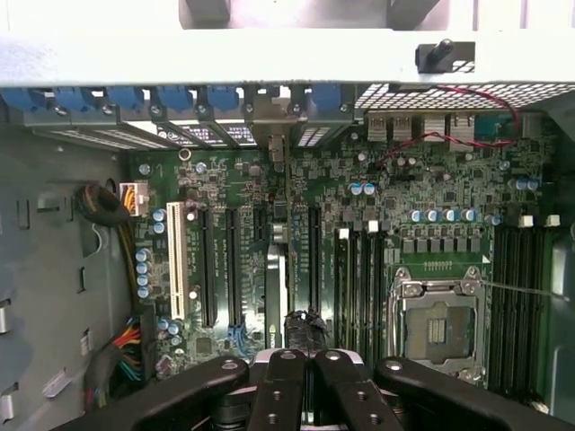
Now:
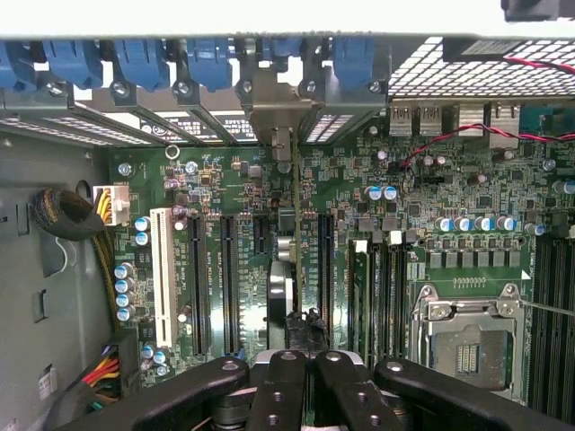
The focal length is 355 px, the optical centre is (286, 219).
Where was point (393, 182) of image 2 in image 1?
[372, 180]
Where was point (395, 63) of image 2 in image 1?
[359, 91]
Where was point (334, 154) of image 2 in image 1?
[322, 156]
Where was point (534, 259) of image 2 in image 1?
[493, 246]
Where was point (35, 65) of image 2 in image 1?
[94, 92]
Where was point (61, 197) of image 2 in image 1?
[98, 191]
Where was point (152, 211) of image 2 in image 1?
[168, 204]
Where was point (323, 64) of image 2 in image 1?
[306, 91]
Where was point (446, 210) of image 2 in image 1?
[417, 204]
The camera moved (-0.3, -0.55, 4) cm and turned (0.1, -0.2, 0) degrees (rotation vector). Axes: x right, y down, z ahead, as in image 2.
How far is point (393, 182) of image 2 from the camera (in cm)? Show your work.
Same point in image 1: (372, 180)
Lens distortion: small
With the camera's turn undone = (372, 180) rotated by (-0.1, 0.2, 0) degrees = (373, 181)
Disparity in x = 373 - 393 = -20 px
Pixels from centre = 373 - 286 = 87 px
Depth = (focal length * move right - pixels from centre * move ahead) / disparity = (355 * (-0.3) - 87 * 4) / (-20) = (-106.5 - 348) / (-20) = -454.5 / (-20) = 22.7 cm
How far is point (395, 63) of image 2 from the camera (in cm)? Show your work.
Same point in image 1: (359, 91)
Lens distortion: small
With the camera's turn undone = (359, 91) rotated by (-0.1, 0.2, 0) degrees = (360, 92)
Disparity in x = 360 - 395 = -35 px
Pixels from centre = 360 - 286 = 74 px
Depth = (focal length * move right - pixels from centre * move ahead) / disparity = (355 * (-0.3) - 74 * 4) / (-35) = (-106.5 - 296) / (-35) = -402.5 / (-35) = 11.5 cm
